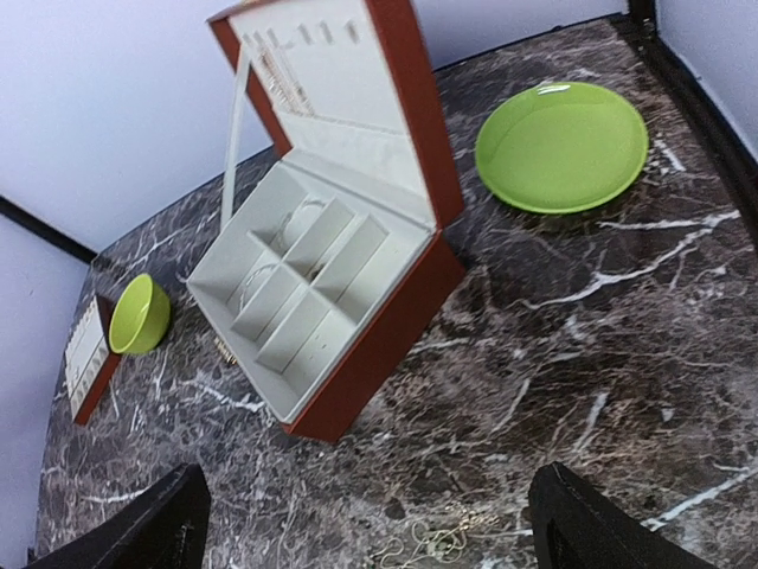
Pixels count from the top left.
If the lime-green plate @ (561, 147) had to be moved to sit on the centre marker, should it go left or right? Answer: left
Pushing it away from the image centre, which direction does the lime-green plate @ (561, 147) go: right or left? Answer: right
